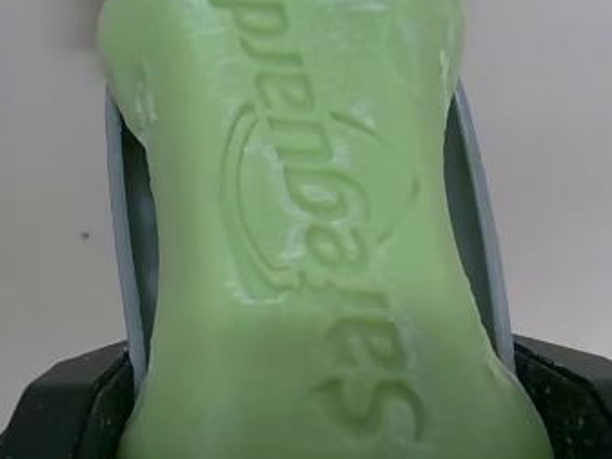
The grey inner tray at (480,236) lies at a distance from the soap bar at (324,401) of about 3.8 centimeters.
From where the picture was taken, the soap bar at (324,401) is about 7.0 centimeters away.
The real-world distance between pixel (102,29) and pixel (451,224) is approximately 5.4 centimeters.
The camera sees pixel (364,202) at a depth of 8.0 centimeters.
